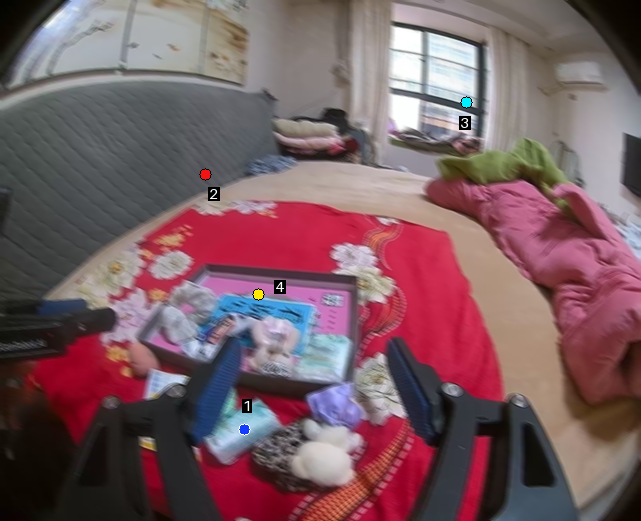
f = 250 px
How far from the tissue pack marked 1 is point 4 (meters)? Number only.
0.26
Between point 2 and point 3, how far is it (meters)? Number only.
3.61
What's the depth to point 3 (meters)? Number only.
2.40
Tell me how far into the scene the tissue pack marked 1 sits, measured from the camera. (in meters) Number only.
0.19
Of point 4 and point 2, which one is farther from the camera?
point 2
